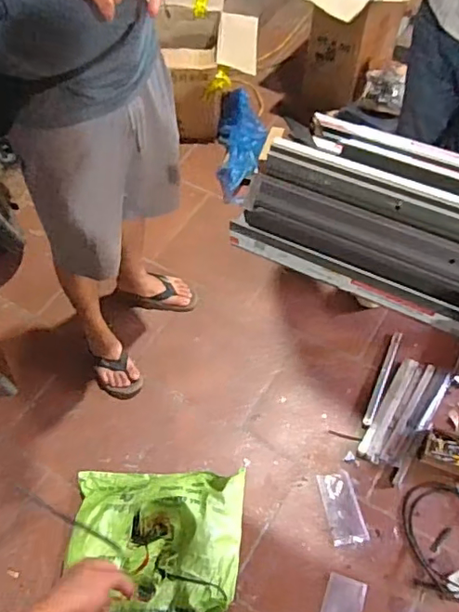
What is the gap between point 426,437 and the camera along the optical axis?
1.549 meters

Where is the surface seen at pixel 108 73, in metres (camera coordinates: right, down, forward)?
(-0.227, -0.423, 1.048)

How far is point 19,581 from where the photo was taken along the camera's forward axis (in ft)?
4.271

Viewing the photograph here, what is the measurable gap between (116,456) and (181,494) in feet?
0.894

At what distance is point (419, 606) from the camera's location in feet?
4.293

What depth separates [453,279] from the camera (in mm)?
775

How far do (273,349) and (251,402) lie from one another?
0.648 feet

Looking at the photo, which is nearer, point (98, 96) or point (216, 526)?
point (98, 96)

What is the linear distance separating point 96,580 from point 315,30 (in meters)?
2.128

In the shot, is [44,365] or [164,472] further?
[44,365]

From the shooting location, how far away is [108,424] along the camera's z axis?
1575 mm

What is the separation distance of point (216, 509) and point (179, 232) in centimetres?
110.3

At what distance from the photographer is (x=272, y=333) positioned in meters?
1.796

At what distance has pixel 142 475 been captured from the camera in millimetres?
1469

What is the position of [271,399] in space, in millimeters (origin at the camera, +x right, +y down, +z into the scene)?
(126, 290, 1655)

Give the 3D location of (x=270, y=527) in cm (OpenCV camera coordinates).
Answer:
(11.0, 59.5, 141.5)

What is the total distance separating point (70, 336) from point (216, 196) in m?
0.802

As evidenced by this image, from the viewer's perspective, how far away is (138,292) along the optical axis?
71.13 inches

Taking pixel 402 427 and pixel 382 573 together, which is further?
pixel 402 427

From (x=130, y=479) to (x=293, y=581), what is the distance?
0.504 metres

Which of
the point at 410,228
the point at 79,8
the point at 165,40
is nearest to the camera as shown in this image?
the point at 410,228

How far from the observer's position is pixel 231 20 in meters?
2.213

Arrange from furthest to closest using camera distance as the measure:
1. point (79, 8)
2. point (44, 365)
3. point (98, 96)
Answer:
point (44, 365), point (98, 96), point (79, 8)
